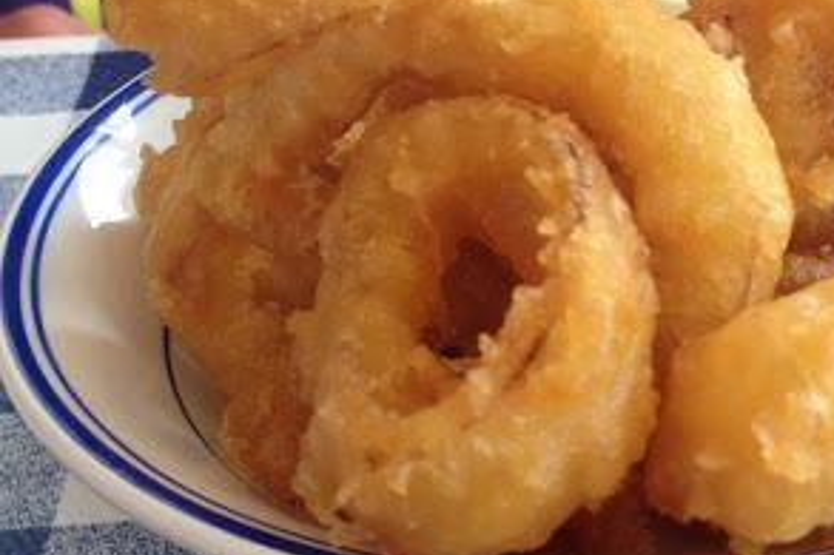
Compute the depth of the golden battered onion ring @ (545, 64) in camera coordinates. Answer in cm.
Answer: Around 37.2 cm
